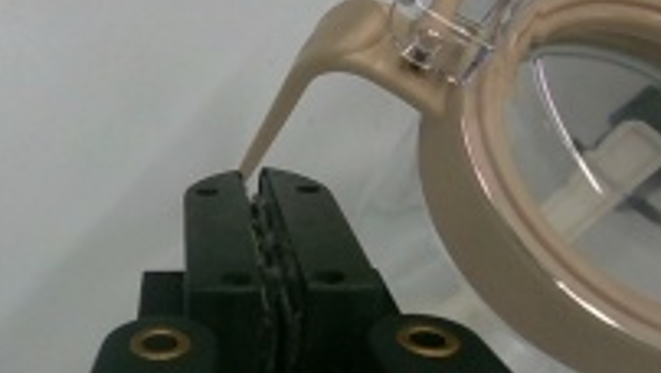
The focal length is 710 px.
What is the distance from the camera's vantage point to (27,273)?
181mm

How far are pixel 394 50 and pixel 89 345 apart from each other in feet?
0.351

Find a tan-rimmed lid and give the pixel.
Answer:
[656, 161]

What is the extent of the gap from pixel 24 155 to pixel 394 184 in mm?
114

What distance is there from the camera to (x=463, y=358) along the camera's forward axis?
75mm

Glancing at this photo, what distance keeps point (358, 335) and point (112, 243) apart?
13.0cm

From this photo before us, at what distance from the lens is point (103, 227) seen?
195mm

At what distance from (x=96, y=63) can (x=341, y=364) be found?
17.1 centimetres

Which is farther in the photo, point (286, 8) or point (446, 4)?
point (286, 8)

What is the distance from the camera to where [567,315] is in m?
0.128

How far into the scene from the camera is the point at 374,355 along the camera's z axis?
0.073m

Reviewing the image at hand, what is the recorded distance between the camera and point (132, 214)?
0.200 m

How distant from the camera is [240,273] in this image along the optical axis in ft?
0.281

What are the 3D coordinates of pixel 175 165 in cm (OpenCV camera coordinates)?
(-4.7, -0.7, 21.4)

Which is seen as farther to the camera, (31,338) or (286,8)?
(286,8)

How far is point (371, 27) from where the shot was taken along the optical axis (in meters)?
0.138

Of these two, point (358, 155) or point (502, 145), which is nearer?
point (502, 145)

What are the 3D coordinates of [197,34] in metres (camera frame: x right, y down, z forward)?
(-0.045, -0.052, 0.242)
